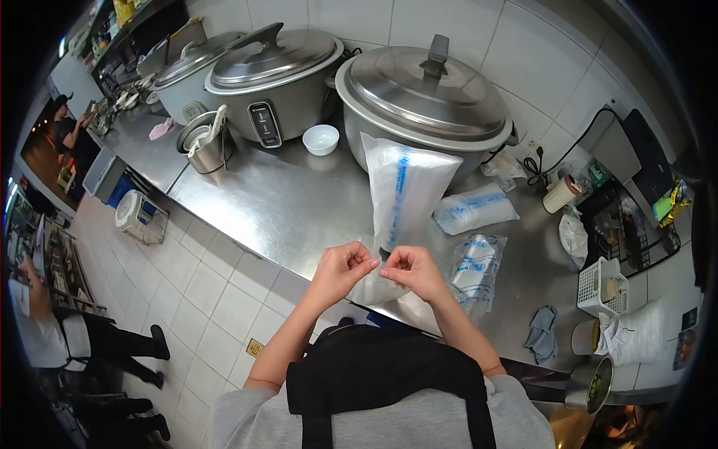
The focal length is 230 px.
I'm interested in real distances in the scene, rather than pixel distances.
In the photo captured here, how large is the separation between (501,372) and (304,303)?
1.156ft

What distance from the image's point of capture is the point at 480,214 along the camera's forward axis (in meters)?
0.502

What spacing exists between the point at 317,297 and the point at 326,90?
1.761ft

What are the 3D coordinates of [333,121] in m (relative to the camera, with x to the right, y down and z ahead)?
(-0.086, -0.375, 0.704)

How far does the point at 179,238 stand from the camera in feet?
4.451

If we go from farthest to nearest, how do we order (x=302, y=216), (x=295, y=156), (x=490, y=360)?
(x=295, y=156) → (x=302, y=216) → (x=490, y=360)

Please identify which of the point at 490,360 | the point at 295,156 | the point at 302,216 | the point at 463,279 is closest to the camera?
the point at 490,360

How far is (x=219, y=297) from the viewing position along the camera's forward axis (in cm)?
124.9

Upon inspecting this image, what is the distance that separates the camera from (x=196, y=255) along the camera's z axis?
4.344 ft

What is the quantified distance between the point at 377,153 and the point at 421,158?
0.202ft

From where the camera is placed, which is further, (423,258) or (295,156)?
(295,156)

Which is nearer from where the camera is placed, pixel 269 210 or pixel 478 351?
pixel 478 351

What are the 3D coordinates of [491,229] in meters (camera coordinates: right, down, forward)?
(0.374, -0.012, 0.576)

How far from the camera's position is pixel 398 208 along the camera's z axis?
1.169 feet

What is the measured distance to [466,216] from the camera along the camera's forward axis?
1.611 ft

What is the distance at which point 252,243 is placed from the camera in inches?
21.33

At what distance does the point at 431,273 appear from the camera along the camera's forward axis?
323 millimetres

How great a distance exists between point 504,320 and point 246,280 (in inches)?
53.83

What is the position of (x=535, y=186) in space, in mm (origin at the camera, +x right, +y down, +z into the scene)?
(624, -166, 627)

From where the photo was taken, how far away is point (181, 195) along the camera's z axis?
0.581 m

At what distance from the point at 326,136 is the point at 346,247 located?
1.497ft

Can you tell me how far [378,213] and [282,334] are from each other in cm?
25.0

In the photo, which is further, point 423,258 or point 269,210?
point 269,210
